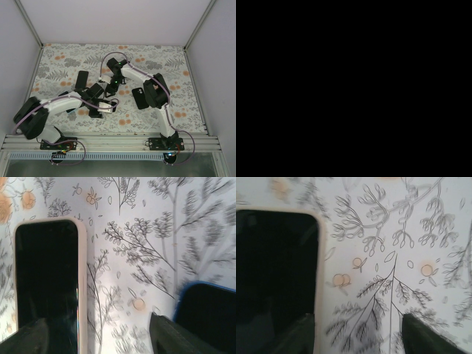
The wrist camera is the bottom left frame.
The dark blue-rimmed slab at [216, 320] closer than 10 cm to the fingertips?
Yes.

